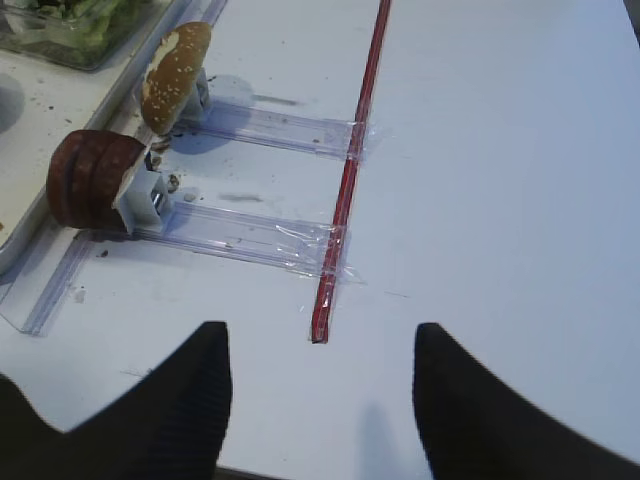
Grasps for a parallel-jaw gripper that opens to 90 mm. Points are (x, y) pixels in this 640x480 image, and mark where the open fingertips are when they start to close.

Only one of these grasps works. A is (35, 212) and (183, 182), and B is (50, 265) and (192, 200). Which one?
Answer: A

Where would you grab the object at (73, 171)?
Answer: [[33, 217], [175, 167]]

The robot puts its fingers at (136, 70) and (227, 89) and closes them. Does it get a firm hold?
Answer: Yes

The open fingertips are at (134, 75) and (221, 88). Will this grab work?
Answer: Yes

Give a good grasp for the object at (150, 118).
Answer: [[138, 72], [222, 89]]

